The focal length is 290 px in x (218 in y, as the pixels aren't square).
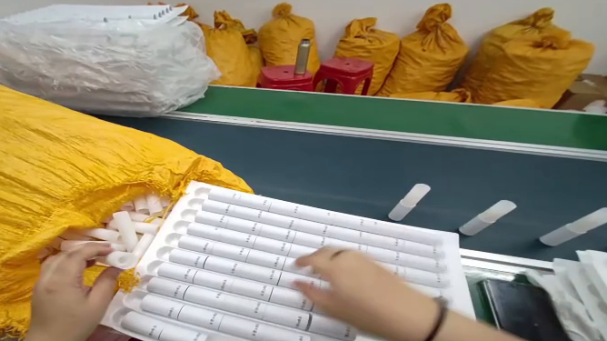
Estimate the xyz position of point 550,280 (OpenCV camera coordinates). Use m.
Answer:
(0.351, 0.218, 0.466)

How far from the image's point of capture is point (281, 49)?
2181 millimetres

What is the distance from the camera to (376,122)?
976 millimetres

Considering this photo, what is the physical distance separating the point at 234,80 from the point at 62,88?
141.4 centimetres

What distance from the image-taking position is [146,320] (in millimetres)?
266

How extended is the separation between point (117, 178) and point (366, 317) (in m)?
0.45

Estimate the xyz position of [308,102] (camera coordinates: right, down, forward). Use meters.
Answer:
(0.002, -0.262, 0.959)

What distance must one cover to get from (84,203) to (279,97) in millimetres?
721

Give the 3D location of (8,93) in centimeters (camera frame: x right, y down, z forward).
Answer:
(-57.8, -20.9, 50.5)

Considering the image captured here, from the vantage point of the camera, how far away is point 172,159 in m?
0.47

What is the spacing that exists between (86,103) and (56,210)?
490 millimetres

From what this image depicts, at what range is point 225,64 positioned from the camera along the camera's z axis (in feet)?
6.24

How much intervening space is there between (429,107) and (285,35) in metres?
1.52

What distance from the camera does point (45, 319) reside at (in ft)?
0.59

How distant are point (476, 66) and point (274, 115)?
1.90 metres

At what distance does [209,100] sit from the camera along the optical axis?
904mm

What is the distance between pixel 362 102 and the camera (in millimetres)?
975

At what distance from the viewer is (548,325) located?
1.415ft
